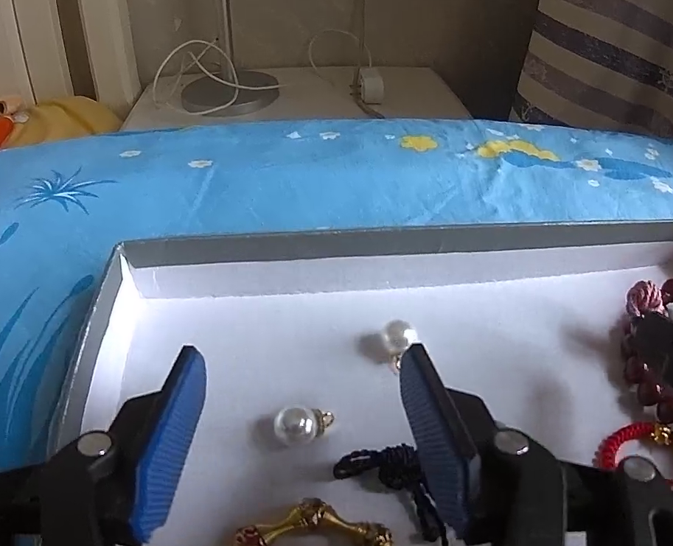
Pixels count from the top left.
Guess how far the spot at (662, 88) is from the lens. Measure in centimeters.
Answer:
45.0 cm
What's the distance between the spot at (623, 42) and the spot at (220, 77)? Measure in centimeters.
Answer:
58.5 cm
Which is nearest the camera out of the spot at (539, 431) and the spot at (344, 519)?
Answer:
The spot at (344, 519)
